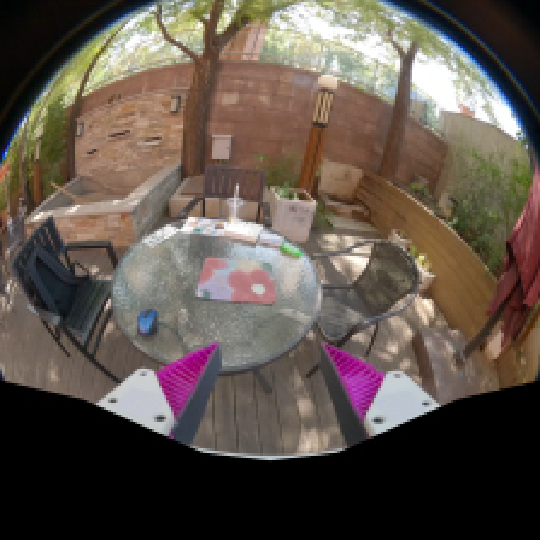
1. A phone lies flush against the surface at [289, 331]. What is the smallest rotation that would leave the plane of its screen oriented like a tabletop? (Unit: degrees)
0
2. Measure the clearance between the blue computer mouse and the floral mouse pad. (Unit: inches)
6.0
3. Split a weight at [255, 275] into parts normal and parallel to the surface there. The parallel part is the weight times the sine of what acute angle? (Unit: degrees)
1
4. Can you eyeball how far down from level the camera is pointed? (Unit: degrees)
40
